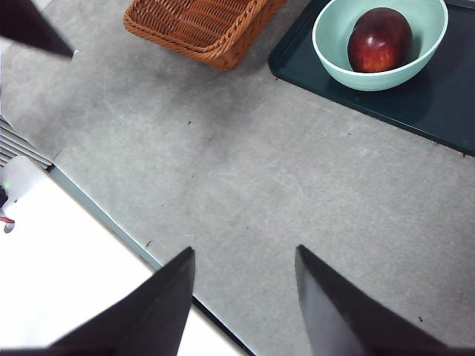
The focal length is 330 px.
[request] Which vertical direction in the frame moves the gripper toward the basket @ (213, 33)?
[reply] up
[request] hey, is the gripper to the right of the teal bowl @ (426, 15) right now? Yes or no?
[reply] no
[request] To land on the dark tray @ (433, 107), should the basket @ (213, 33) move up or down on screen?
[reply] down
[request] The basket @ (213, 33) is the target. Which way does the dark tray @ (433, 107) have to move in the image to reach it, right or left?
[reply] left
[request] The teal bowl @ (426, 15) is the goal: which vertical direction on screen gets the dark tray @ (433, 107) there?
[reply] up
